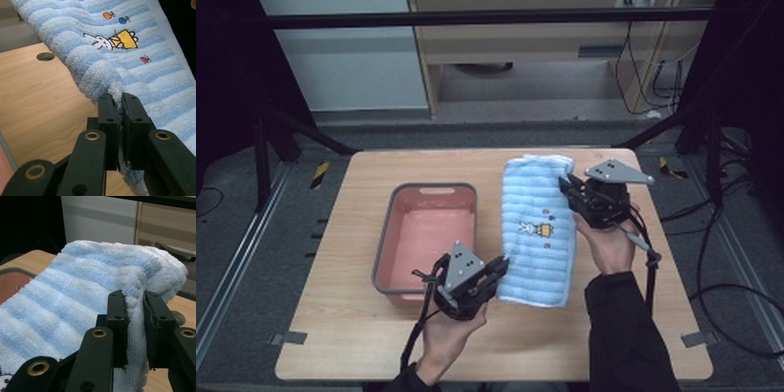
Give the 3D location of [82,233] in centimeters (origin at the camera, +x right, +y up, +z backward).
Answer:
(-13.4, 55.3, -165.4)

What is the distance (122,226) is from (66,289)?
1382 mm

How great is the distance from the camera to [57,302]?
136 mm

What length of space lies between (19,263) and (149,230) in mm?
1048

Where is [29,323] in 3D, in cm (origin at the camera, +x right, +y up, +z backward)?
(-4.6, -2.0, -12.6)

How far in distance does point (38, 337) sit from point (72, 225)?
169.3 cm

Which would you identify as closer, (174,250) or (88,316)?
(88,316)

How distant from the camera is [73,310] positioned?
12.4 cm

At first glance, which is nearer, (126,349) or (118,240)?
(126,349)

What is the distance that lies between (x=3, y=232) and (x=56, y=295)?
5.513 ft

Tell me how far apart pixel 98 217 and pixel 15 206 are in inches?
27.62

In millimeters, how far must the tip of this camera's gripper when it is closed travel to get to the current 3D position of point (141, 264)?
30

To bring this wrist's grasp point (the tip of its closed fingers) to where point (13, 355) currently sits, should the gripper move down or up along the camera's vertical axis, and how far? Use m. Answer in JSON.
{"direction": "down", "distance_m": 0.028}

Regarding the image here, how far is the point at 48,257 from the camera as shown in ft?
2.072

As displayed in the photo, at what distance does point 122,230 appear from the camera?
1422mm

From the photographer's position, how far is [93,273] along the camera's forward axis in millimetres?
142

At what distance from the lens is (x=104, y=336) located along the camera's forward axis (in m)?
0.070

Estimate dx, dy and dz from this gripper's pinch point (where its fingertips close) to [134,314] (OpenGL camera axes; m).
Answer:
(-0.001, -0.003, 0.016)

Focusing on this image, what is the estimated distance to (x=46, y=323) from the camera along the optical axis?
0.405 ft

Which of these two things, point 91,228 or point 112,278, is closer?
point 112,278

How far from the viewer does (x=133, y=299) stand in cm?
10.1

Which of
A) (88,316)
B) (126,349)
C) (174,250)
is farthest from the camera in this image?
(174,250)

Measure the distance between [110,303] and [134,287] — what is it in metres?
0.024

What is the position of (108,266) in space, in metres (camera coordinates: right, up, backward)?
(0.009, 0.022, -0.141)

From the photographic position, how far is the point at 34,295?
147mm

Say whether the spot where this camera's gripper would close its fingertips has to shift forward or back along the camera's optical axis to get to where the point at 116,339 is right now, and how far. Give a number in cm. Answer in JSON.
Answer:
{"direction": "back", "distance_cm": 3.2}

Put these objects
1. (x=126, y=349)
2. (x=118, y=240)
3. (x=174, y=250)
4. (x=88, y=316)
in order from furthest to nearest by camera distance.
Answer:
(x=174, y=250) → (x=118, y=240) → (x=88, y=316) → (x=126, y=349)
